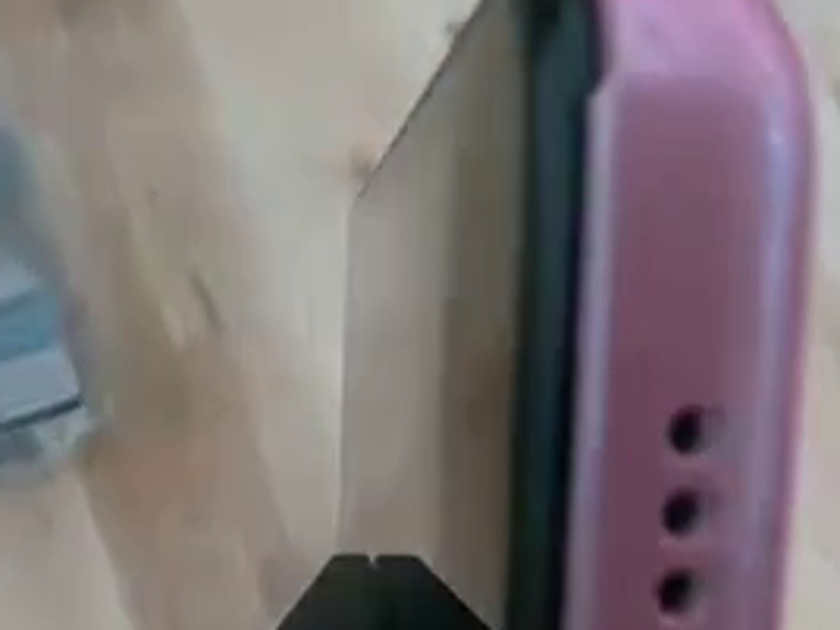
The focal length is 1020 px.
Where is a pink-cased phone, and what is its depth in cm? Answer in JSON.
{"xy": [700, 155], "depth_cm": 4.6}
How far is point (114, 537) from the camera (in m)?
0.301
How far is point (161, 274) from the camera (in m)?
0.337
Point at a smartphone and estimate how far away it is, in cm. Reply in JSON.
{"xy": [581, 205], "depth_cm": 4.6}
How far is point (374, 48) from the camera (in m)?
0.378
